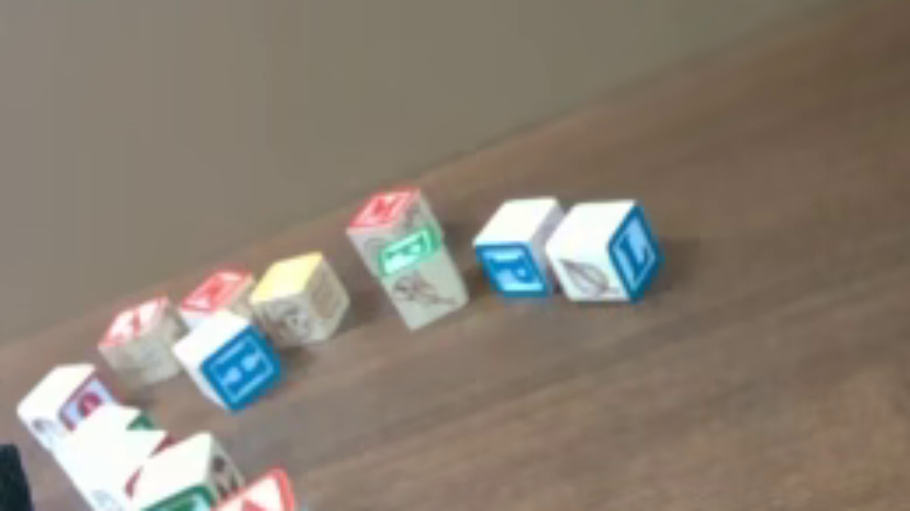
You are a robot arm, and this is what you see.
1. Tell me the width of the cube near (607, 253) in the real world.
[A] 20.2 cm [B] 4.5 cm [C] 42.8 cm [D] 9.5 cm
[B]
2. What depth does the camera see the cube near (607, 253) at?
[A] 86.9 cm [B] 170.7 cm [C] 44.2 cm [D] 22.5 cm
[C]
